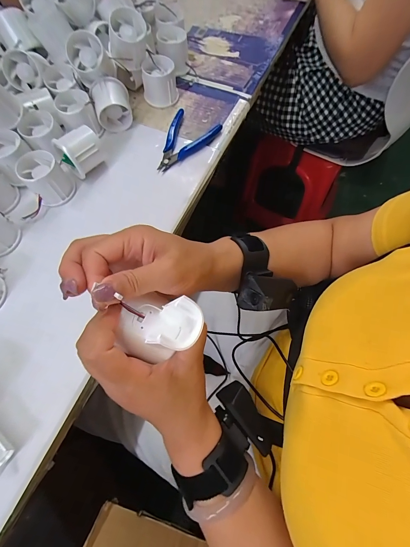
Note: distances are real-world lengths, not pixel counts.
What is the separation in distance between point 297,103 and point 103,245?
0.676m

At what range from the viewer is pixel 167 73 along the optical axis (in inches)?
16.54

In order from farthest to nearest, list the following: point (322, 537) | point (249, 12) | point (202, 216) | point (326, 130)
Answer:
1. point (202, 216)
2. point (326, 130)
3. point (249, 12)
4. point (322, 537)

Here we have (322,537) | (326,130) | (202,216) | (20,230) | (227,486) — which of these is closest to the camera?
(322,537)

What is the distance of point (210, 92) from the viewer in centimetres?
46.2

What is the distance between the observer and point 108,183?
1.299 ft

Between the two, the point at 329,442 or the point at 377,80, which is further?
the point at 377,80

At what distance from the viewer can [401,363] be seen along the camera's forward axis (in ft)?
0.570

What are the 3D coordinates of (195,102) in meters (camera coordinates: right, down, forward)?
(-0.017, -0.293, 0.453)

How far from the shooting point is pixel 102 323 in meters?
0.196

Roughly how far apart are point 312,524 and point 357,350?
0.392 ft

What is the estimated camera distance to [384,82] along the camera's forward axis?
0.582m

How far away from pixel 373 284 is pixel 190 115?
39.0 centimetres

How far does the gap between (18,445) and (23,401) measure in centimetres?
4.2

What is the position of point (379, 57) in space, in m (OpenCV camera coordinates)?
(0.331, -0.409, 0.501)

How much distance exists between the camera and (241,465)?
0.761 feet

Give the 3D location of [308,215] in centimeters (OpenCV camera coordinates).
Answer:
(40.9, -23.0, 104.5)

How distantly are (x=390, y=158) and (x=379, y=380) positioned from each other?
162.6cm

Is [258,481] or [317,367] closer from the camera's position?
[317,367]

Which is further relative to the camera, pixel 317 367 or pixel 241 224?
pixel 241 224

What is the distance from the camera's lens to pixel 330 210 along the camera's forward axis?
1351 millimetres

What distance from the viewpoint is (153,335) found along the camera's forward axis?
20.9cm

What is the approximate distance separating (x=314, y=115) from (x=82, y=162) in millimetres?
579
